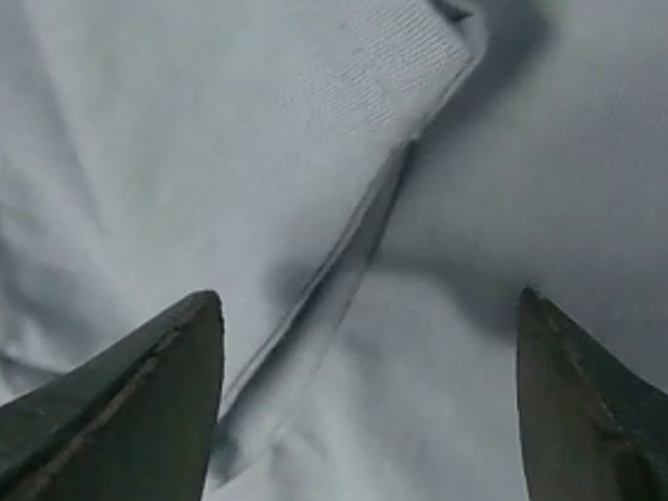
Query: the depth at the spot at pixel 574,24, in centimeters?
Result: Roughly 13.7 cm.
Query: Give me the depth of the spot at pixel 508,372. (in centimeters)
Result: The camera is 17.0 cm from the spot at pixel 508,372.
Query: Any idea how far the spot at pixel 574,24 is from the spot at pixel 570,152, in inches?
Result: The distance is about 0.8 in.
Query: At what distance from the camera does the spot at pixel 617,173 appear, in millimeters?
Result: 143 mm or so.
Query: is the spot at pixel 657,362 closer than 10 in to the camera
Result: yep
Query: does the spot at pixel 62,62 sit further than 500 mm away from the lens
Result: nope
